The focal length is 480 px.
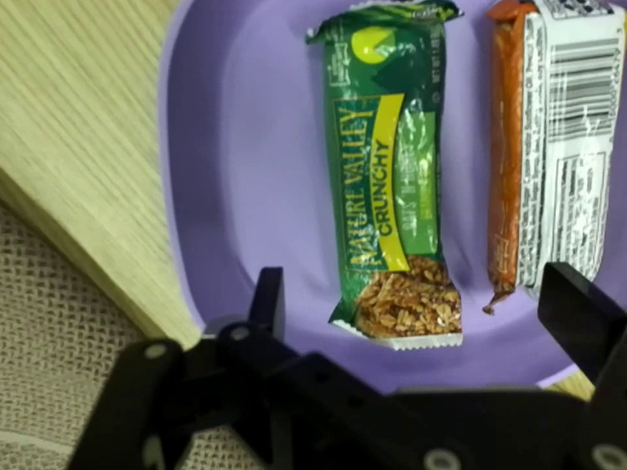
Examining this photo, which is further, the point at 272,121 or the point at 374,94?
the point at 272,121

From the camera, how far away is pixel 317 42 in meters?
0.17

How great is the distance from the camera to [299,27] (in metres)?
0.18

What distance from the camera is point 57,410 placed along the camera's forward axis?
0.775 feet

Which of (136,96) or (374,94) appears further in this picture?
(136,96)

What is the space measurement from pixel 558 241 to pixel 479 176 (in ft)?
0.14

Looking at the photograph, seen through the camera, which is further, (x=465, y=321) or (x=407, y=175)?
(x=465, y=321)

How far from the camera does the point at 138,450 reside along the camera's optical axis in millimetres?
79

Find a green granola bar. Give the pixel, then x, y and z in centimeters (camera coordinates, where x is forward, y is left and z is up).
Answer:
(386, 163), at (17.1, -2.7, 2.6)

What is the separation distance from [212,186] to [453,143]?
0.10m

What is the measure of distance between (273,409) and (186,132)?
11.6 cm

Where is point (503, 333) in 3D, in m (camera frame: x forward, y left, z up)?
(0.218, -0.087, -0.045)

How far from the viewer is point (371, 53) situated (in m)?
0.16

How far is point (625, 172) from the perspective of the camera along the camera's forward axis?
17.9cm

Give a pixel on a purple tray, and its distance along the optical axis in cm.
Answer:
[267,163], 19.7 cm

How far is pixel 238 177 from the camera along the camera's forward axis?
0.654 feet

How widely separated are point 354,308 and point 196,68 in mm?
111

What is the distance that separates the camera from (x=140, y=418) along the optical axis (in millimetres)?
86

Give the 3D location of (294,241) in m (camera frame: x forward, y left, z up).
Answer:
(0.209, 0.008, -0.003)
